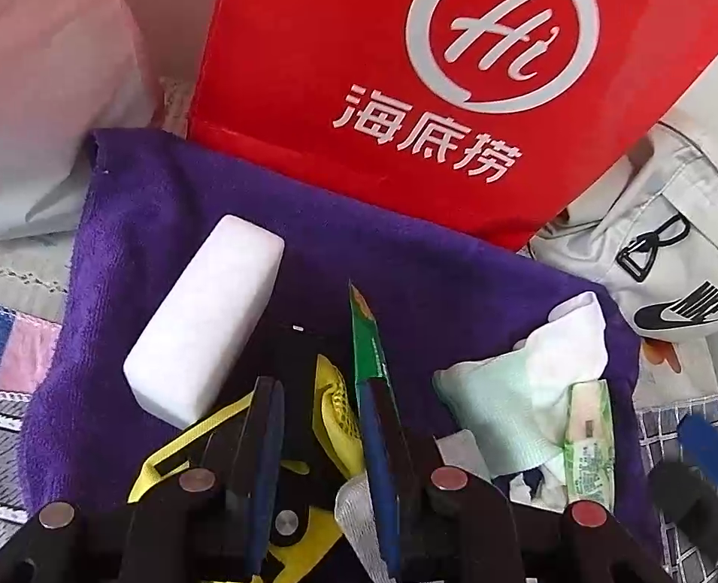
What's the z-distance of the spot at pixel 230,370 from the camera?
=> Roughly 17.6 centimeters from the viewpoint.
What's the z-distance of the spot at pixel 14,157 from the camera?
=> Roughly 13.7 centimeters from the viewpoint.
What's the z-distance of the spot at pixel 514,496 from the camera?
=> Roughly 22.7 centimeters from the viewpoint.
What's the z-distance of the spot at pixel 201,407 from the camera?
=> Roughly 15.7 centimeters from the viewpoint.
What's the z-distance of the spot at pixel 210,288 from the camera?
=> Roughly 16.8 centimeters from the viewpoint.
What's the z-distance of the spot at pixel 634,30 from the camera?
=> Roughly 15.6 centimeters from the viewpoint.
